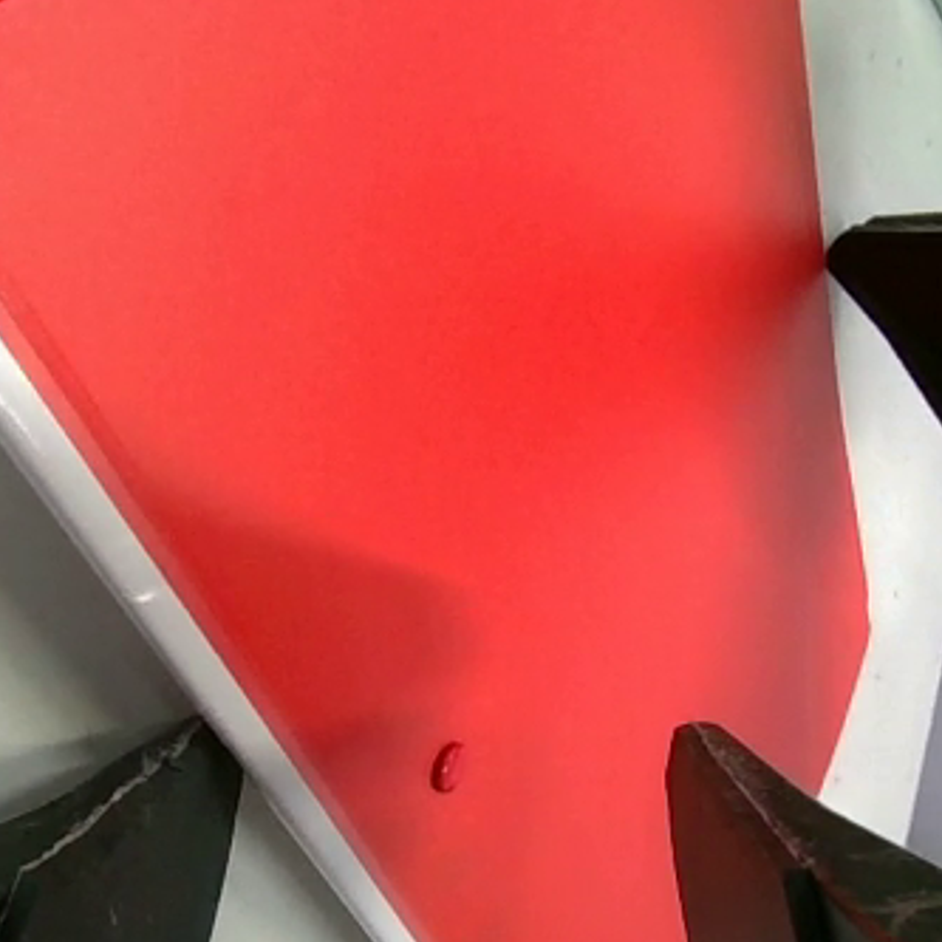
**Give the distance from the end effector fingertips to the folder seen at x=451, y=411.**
2.0 in.

